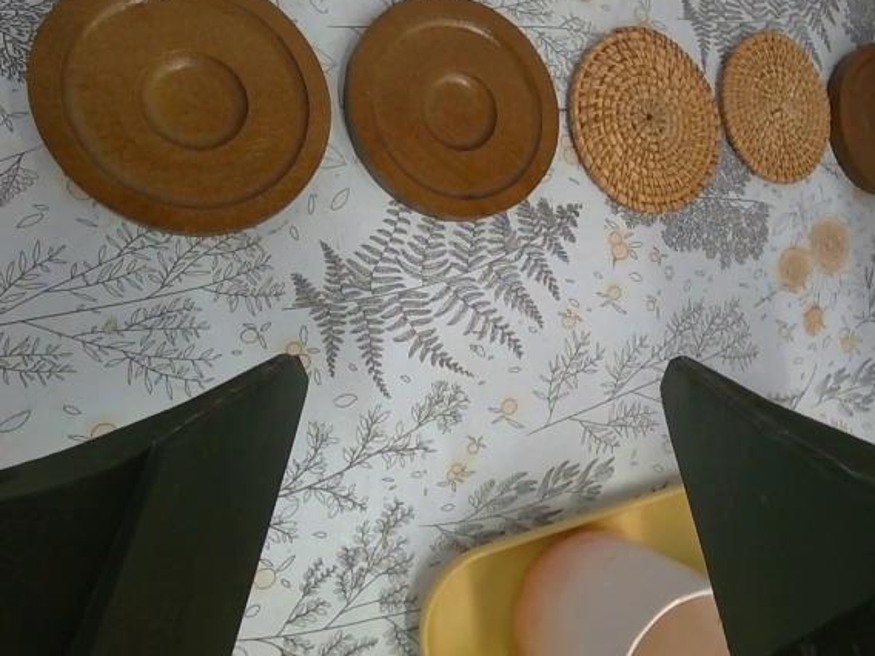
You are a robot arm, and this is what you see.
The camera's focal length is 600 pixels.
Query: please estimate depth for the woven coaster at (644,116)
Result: Approximately 0.341 m.
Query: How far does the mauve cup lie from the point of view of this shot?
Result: Approximately 0.253 m.
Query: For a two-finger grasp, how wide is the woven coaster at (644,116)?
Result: Approximately 0.104 m.
